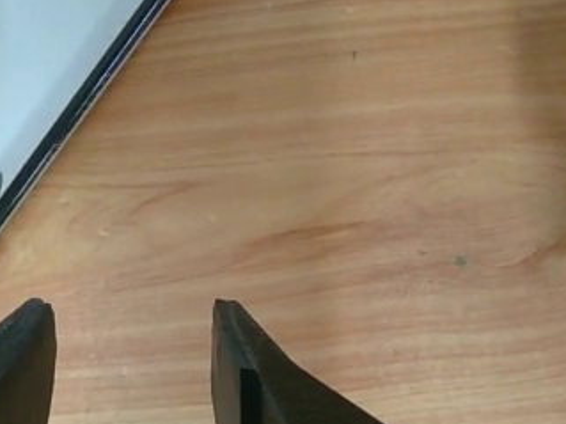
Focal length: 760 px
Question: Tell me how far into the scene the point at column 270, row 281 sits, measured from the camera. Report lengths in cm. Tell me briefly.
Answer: 28.4 centimetres, roughly.

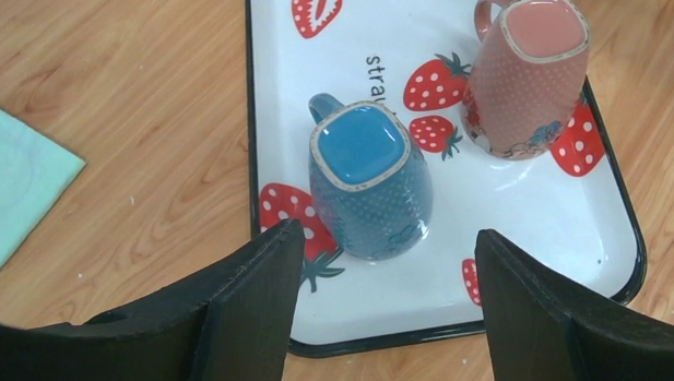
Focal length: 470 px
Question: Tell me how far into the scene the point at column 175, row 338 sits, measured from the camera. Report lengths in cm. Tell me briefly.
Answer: 6.9 centimetres, roughly.

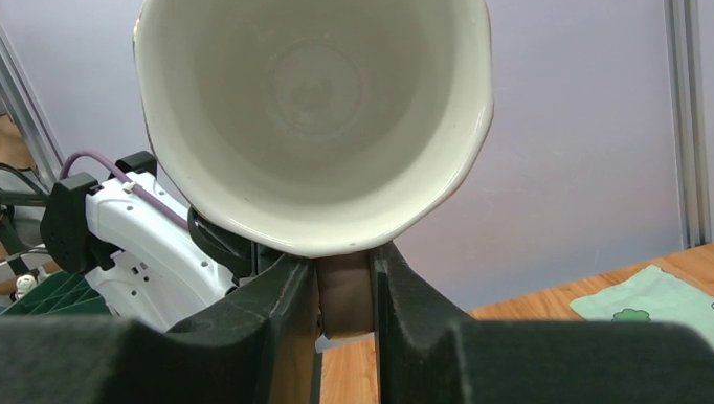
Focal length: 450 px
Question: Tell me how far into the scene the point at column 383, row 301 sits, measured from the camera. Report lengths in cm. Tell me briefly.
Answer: 8.8 centimetres, roughly.

